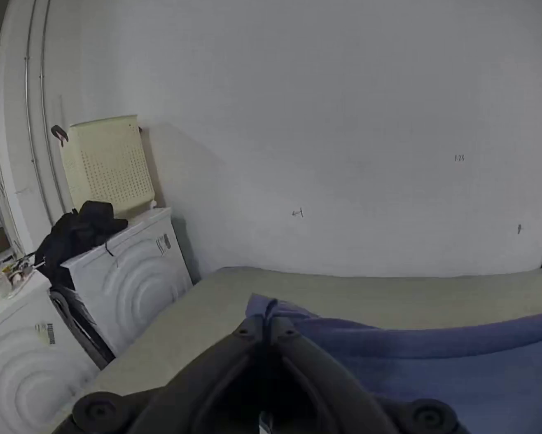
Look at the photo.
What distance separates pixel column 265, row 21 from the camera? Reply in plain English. In camera coordinates, pixel column 265, row 21 has a depth of 0.703 m.
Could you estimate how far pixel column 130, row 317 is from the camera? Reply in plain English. Pixel column 130, row 317 sits 0.789 m from the camera.
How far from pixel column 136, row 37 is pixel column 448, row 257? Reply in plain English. Measured in 3D, the distance from pixel column 448, row 257 to pixel column 136, row 37 is 1.876 m.
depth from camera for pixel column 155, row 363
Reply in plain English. The distance between the lens and pixel column 155, row 363 is 0.575 m.
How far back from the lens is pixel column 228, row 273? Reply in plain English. The distance from the camera to pixel column 228, row 273 is 1.050 m.
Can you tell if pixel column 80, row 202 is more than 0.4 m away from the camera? Yep
